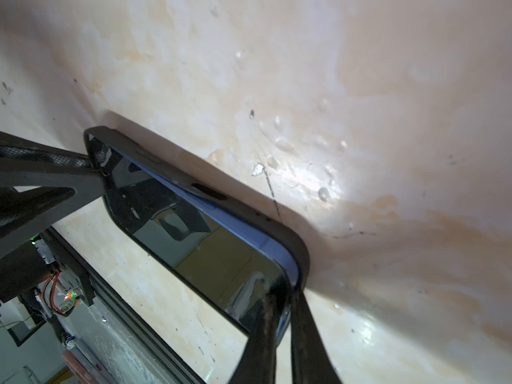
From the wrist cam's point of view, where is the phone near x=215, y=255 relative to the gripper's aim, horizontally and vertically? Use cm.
Left: 3.2 cm and up: 0.4 cm.
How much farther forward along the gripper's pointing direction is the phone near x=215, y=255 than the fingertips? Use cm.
2.2 cm.
